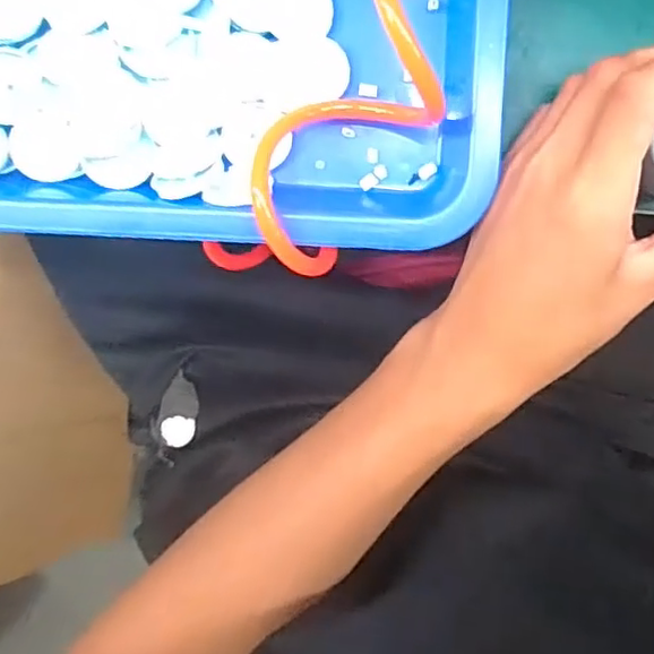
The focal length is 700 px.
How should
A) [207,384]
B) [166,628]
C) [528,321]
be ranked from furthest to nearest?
[207,384], [166,628], [528,321]

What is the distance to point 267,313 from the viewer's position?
0.52 metres

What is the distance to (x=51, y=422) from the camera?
76.6 cm

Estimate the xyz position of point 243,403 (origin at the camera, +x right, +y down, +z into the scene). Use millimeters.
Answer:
(-55, 49, 512)

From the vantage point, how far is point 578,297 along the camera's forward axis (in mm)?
248

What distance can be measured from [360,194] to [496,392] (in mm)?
107

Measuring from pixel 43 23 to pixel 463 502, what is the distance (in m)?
0.29

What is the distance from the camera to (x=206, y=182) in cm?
30.4

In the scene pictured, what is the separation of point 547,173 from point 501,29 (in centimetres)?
6.9

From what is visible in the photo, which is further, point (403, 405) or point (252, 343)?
point (252, 343)

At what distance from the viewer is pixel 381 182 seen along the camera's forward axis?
1.022 feet

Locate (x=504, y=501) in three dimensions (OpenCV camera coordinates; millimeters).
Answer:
(92, 87, 367)

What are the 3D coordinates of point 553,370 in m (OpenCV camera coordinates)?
(0.089, 0.016, 0.270)

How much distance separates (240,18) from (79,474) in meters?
0.62

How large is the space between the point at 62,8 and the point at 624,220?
0.794 ft

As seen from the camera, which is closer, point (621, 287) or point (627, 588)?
point (621, 287)

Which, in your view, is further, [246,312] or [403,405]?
[246,312]

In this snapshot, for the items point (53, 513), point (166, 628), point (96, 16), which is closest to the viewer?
point (96, 16)

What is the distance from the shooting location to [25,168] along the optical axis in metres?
0.32

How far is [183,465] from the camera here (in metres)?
0.50

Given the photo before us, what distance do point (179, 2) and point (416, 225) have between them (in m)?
0.14

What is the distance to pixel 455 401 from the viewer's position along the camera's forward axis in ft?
0.91

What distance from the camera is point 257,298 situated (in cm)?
52.3
